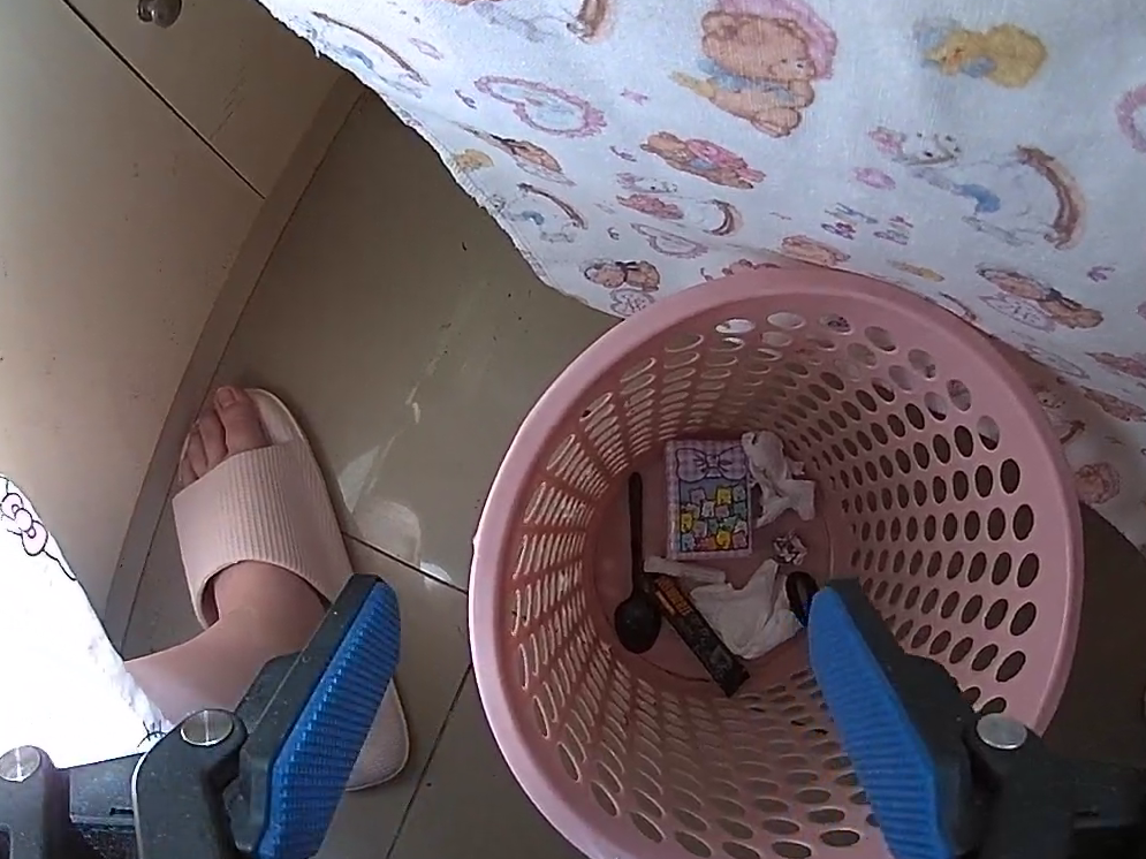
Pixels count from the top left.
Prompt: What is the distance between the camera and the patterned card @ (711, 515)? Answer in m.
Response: 0.421 m.

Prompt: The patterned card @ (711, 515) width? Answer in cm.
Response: 5.4 cm.

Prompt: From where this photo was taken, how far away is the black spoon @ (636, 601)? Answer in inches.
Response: 17.2 in.

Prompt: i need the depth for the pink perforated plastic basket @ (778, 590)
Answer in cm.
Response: 43.0 cm.

